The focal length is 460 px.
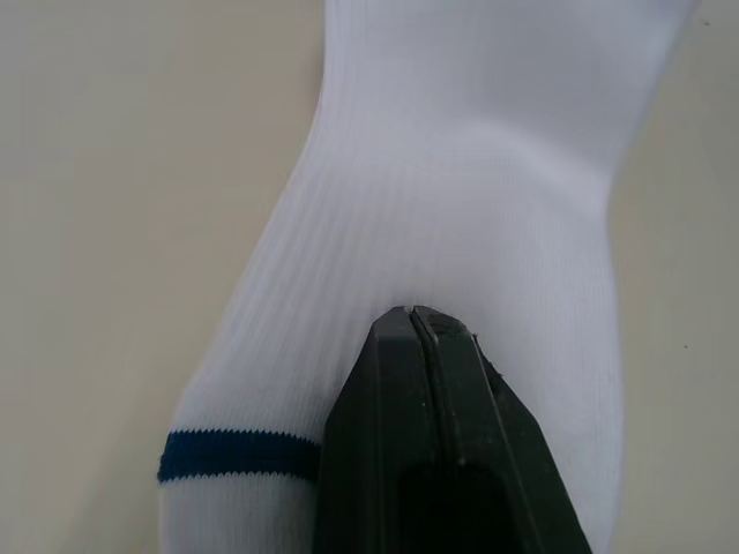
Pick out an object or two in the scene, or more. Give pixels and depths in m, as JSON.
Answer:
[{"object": "white socks", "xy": [462, 174], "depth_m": 0.117}]

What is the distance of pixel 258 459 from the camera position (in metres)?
0.070

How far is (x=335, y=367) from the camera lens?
0.277 feet

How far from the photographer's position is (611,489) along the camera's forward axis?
84 millimetres

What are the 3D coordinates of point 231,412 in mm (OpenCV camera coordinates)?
(-22, 22, 73)

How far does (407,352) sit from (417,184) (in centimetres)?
5.7

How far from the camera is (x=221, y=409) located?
7.3 centimetres

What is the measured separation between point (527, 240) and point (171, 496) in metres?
0.091

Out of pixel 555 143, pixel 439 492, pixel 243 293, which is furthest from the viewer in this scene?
pixel 555 143

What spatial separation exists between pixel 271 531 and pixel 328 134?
0.284 ft

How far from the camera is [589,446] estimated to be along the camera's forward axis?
8.8cm

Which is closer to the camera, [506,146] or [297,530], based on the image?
[297,530]

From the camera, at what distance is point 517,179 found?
0.119 meters

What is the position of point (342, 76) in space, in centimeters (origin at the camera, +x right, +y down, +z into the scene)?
(-0.7, -5.3, 11.9)

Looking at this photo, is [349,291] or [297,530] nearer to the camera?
[297,530]

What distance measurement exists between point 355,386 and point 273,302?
3.0cm

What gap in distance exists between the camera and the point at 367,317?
3.64 inches

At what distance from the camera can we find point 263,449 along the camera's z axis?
0.071 metres
